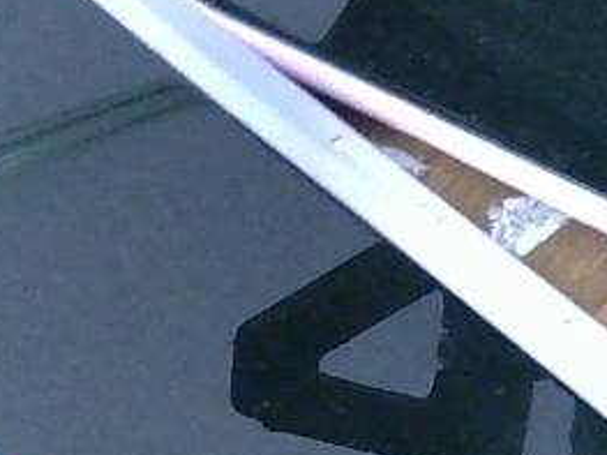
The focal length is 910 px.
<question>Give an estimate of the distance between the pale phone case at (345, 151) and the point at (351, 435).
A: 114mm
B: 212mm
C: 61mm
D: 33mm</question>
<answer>D: 33mm</answer>
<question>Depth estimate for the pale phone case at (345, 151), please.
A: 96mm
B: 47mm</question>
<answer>A: 96mm</answer>
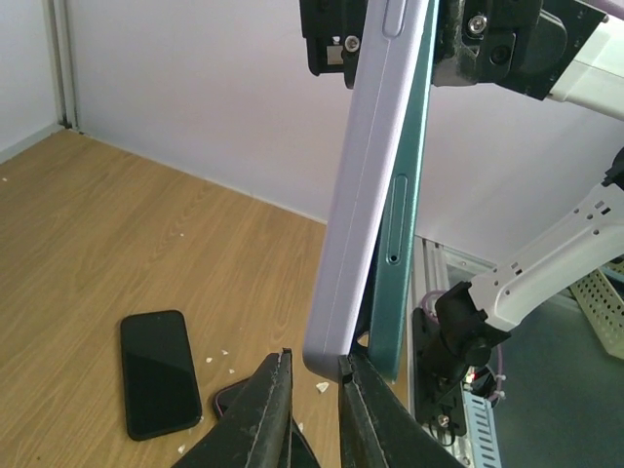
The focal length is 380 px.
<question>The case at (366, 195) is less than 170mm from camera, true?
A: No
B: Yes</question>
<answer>B: Yes</answer>
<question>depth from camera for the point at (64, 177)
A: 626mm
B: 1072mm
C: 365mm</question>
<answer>A: 626mm</answer>
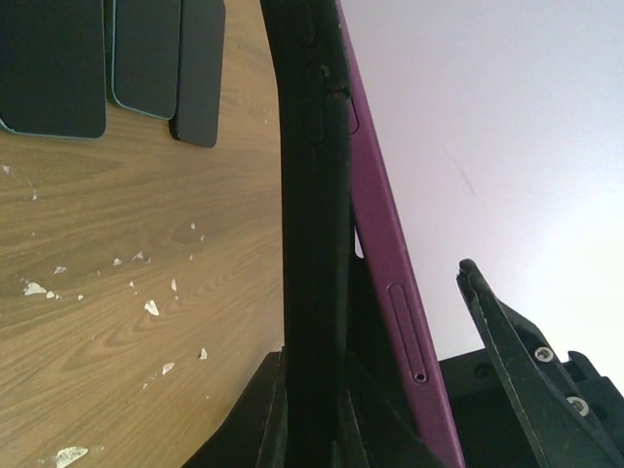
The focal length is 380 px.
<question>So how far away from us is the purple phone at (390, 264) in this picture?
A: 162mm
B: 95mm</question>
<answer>B: 95mm</answer>
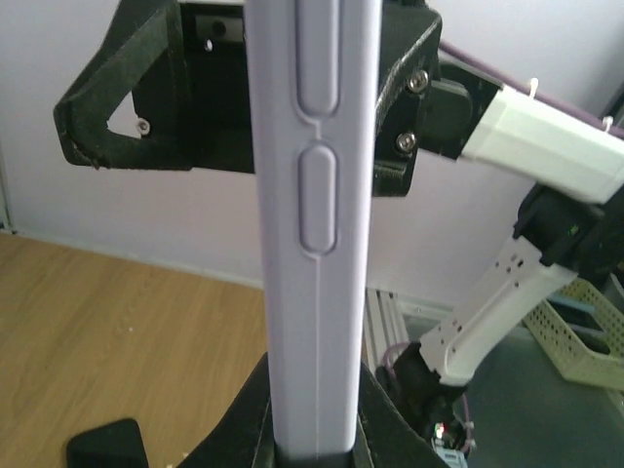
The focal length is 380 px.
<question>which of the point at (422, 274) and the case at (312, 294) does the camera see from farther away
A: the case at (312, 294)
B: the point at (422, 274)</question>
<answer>B: the point at (422, 274)</answer>
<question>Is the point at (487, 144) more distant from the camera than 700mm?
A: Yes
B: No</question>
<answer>B: No</answer>
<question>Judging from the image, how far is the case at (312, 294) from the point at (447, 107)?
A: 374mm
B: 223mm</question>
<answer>B: 223mm</answer>
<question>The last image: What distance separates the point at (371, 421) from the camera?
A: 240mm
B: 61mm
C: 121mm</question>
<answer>B: 61mm</answer>
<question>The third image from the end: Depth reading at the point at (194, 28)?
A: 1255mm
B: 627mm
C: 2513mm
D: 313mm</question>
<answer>B: 627mm</answer>
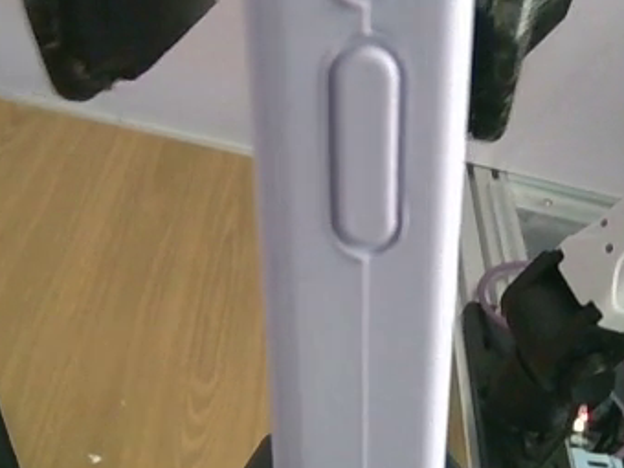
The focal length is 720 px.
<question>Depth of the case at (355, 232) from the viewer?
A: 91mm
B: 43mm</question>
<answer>B: 43mm</answer>
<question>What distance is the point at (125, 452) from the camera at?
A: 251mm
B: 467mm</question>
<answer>B: 467mm</answer>
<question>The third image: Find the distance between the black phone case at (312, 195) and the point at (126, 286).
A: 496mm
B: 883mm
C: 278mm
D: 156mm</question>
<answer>C: 278mm</answer>
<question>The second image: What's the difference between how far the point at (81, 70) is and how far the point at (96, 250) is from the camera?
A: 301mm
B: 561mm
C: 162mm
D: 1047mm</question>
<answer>C: 162mm</answer>
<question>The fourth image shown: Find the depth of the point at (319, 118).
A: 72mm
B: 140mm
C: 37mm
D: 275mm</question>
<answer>C: 37mm</answer>
